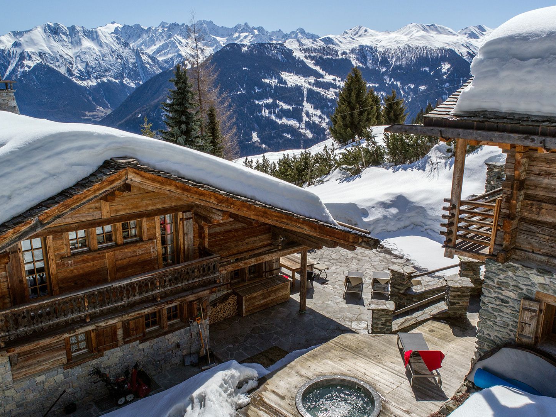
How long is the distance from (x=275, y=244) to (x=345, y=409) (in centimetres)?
682

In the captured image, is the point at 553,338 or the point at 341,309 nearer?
the point at 553,338

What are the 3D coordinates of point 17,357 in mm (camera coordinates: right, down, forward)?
(-6729, 3853, 11092)

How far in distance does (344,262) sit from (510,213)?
1301 centimetres

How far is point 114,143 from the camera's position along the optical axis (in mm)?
9737

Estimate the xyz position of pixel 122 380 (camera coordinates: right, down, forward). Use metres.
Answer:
(-4.38, 4.86, 11.98)

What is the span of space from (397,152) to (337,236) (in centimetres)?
2325

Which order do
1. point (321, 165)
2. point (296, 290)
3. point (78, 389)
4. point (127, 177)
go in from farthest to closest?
point (321, 165) → point (296, 290) → point (78, 389) → point (127, 177)

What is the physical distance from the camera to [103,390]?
40.5 feet

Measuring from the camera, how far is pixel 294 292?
18720 mm

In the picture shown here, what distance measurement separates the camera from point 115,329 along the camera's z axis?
41.0 feet

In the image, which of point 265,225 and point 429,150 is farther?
point 429,150

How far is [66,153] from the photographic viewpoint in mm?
9208

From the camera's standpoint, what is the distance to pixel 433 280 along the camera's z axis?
17778 millimetres

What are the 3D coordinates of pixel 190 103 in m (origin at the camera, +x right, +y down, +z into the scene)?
(-6.21, -7.50, 30.01)

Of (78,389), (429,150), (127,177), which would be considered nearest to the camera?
(127,177)

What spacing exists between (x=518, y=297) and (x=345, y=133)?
1743 inches

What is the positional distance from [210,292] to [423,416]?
22.3ft

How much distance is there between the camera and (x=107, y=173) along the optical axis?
9.03 meters

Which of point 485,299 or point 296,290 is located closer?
point 485,299

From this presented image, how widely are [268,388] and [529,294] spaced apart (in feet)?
21.8

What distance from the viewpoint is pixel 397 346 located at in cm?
1273

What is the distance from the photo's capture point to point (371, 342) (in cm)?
1294
